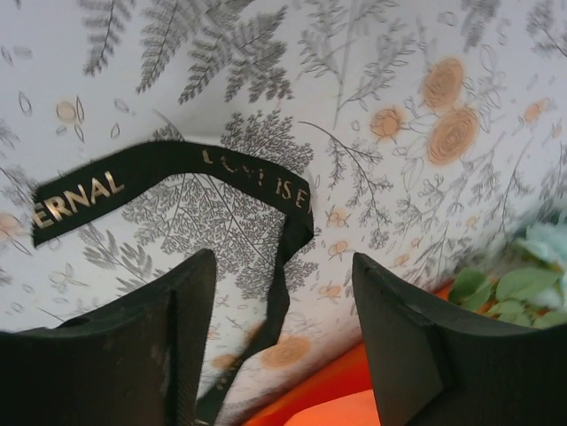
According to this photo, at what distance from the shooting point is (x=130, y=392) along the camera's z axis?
0.069m

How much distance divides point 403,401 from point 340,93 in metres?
0.147

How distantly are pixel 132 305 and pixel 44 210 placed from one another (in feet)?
0.354

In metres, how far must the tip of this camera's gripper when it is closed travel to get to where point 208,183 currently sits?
0.065

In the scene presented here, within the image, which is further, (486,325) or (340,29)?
(340,29)

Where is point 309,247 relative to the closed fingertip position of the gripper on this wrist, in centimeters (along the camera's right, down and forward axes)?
(1.9, 0.4, 9.2)

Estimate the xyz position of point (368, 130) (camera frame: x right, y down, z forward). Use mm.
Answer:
(52, -48, 202)

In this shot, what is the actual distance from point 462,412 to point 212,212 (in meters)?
0.159

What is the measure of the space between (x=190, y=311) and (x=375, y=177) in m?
0.156

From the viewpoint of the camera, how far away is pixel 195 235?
0.203 meters

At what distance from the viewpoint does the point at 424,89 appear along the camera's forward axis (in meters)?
0.198

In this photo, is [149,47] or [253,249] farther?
[253,249]

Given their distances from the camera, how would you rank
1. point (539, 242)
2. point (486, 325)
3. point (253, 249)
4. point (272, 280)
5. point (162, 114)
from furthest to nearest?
point (539, 242) → point (272, 280) → point (253, 249) → point (162, 114) → point (486, 325)

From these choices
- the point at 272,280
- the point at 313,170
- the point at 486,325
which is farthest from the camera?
the point at 272,280

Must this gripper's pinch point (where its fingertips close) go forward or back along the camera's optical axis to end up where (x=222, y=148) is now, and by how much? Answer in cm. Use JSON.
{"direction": "forward", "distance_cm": 2.7}

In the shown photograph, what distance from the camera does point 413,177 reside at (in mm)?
236

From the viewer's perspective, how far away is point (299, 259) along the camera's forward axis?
245mm

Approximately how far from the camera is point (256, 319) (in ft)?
0.875

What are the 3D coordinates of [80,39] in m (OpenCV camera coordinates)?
(-0.077, -0.067, 0.132)

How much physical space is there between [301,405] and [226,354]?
0.088 m

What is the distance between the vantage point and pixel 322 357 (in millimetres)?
336

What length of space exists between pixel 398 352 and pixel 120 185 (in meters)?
0.140

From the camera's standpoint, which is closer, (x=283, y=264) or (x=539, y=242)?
(x=283, y=264)

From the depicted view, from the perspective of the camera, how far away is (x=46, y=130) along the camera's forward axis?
146 mm

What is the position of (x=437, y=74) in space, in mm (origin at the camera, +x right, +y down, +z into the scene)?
(89, -79, 195)

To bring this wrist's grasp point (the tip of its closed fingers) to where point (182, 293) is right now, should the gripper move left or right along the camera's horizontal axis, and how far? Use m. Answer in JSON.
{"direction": "left", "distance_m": 0.030}

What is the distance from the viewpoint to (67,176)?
15.9 centimetres
